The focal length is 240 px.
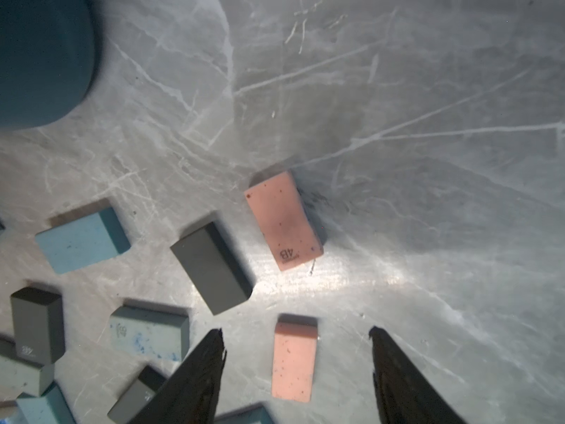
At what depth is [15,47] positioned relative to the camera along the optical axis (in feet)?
0.271

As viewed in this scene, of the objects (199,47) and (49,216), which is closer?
(199,47)

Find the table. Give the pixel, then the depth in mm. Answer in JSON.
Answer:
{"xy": [441, 220], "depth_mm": 117}

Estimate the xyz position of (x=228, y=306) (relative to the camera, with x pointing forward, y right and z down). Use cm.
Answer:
(13.7, -3.0, 4.9)

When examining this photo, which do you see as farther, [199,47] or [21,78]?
[199,47]

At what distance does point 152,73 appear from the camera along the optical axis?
0.390 feet

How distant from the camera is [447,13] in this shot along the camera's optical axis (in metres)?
0.094

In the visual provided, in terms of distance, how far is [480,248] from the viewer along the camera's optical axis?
0.117 m

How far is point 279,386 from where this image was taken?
147 mm

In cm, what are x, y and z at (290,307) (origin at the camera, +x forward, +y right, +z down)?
(14.3, 0.5, 5.3)

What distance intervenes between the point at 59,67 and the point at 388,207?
154 mm

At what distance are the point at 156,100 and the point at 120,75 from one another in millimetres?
20

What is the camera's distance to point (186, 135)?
0.125 m

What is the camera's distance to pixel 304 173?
4.75 inches

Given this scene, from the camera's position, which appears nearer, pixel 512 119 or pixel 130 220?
pixel 512 119

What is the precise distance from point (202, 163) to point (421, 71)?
0.113 meters

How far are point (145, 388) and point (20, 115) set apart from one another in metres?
0.156

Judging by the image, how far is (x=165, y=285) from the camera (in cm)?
15.1

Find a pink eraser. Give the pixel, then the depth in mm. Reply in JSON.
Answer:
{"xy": [294, 362], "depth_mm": 141}
